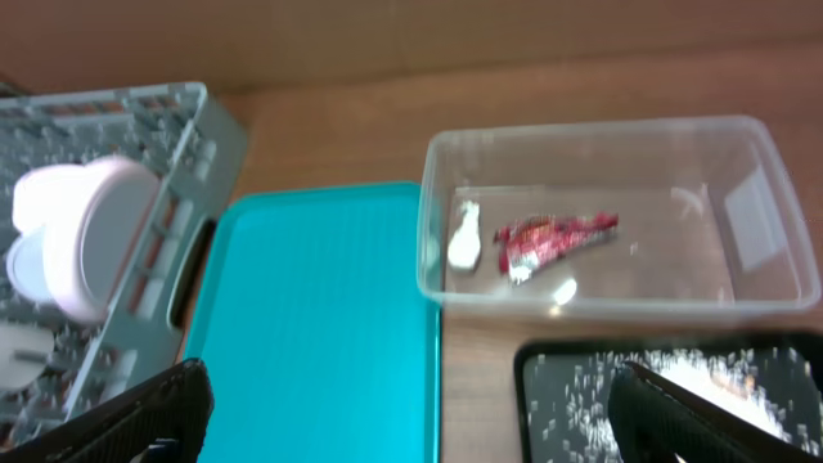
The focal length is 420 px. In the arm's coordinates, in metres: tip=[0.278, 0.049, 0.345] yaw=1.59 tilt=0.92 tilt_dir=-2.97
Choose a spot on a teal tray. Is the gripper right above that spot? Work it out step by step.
Teal tray: pixel (315, 333)
Where the gripper would land: (478, 431)
Error right in the image ≈ -0.179 m
Error up in the image ≈ 0.101 m
Image right, in the arm's axes = (cos(yaw), sin(yaw)) = (cos(1.59), sin(1.59)) = (-0.019, 1.000)
Image up, in the arm's axes = (-sin(yaw), cos(yaw)) = (-1.000, -0.019)
Move = error right × image right + error up × image up = -0.179 × (-0.019, 1.000) + 0.101 × (-1.000, -0.019) = (-0.098, -0.181) m
New position = tip + move = (0.278, 0.049) + (-0.098, -0.181) = (0.180, -0.132) m
Length of the move = √((-0.098)² + (-0.181)²) = 0.206 m
Lined up (within 0.02 m)? 0.206 ≥ 0.02, so no
